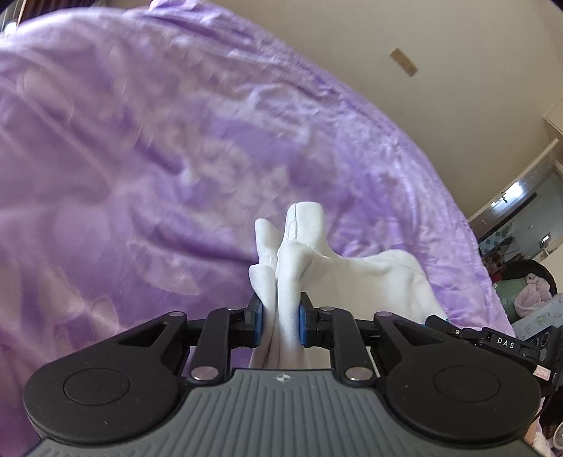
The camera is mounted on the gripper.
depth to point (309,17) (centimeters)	126.4
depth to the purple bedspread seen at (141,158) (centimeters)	19.3
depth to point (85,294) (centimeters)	10.5
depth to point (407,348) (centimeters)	6.8
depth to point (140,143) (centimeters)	20.0
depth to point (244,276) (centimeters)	19.3
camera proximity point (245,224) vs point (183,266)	point (183,266)
